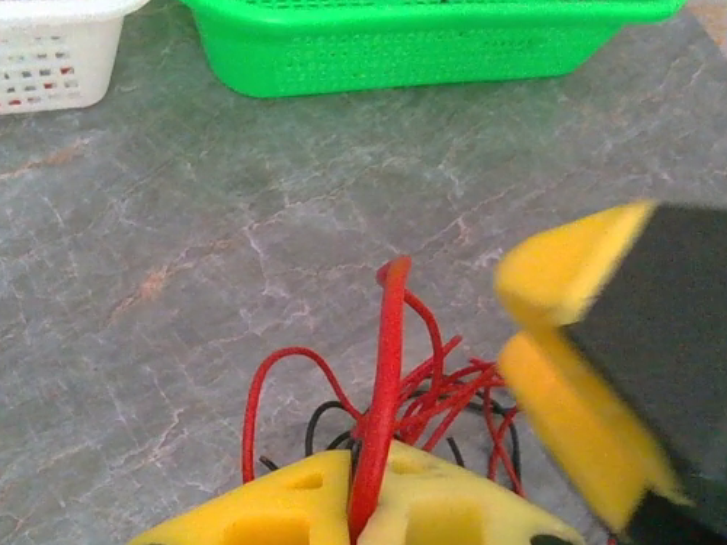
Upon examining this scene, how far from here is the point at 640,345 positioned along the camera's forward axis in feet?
0.342

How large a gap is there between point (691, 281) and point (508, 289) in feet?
0.126

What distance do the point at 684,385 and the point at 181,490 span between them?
236 millimetres

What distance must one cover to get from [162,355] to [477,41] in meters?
0.274

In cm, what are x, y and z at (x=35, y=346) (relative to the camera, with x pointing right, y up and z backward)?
(-16.2, -3.7, -28.1)

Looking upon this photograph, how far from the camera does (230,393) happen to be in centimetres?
29.4

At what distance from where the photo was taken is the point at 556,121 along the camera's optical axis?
44.8cm

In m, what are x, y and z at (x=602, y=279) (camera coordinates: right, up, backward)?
(0.047, -0.001, -0.114)

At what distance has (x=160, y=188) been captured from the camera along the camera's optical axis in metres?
0.337

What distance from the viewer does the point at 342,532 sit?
0.065 m

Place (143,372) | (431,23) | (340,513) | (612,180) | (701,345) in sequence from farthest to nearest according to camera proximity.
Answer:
(612,180), (431,23), (143,372), (701,345), (340,513)

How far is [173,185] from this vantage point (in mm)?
340

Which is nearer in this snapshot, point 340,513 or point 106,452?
point 340,513

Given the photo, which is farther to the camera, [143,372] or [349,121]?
[349,121]

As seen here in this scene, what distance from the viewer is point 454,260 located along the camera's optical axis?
0.365m

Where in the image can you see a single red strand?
(383, 377)

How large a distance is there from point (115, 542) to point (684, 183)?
1.504 ft

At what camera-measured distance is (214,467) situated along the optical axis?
0.907ft
